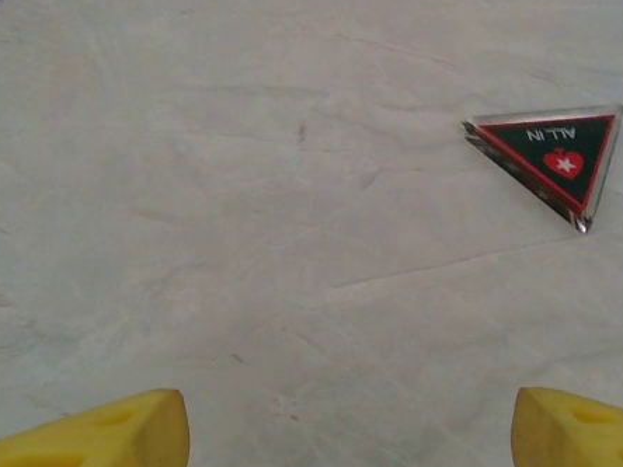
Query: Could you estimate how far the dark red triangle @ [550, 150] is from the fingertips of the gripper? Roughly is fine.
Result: Estimated at 0.16 metres.
